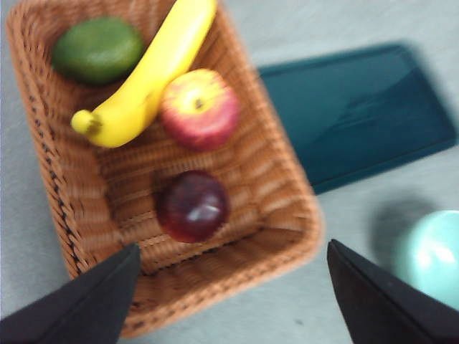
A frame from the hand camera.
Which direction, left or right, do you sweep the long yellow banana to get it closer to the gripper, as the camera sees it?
right
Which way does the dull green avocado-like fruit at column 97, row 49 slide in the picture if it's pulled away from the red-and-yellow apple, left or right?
left
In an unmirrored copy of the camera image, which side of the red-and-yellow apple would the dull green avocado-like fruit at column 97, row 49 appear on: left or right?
left
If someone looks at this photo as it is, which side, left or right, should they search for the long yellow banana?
left
